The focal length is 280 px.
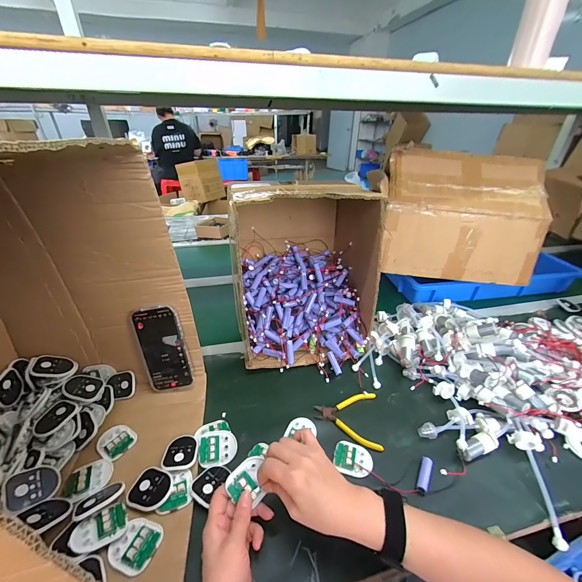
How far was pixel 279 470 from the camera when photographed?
32.3 centimetres

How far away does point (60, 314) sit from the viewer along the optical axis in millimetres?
485

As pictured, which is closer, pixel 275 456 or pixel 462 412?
pixel 275 456

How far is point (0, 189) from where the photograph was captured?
1.224 ft

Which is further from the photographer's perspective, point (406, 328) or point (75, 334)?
point (406, 328)

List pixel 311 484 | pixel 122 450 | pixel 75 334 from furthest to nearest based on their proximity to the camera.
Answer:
pixel 75 334 → pixel 122 450 → pixel 311 484

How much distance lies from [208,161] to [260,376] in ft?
6.989

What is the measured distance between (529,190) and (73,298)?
0.995 metres

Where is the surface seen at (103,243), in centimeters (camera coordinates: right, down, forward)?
(-28.8, -7.3, 43.3)

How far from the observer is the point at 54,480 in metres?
0.398

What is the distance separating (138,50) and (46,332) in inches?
18.57

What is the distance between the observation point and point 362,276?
634 millimetres

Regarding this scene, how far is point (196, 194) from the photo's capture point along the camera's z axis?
2199 mm

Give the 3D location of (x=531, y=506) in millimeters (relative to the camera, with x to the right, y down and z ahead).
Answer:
(332, 298, 389)

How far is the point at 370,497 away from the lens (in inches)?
12.54

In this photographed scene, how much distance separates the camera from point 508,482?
0.413 meters

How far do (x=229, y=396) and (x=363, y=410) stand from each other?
25.4 centimetres

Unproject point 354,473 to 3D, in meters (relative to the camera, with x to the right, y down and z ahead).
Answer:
(0.095, 0.274, 0.423)

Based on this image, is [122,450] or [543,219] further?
[543,219]

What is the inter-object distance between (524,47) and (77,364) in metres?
1.042

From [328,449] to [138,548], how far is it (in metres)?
0.276

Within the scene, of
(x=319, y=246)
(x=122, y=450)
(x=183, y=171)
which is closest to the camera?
(x=122, y=450)

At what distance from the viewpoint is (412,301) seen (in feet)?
2.657
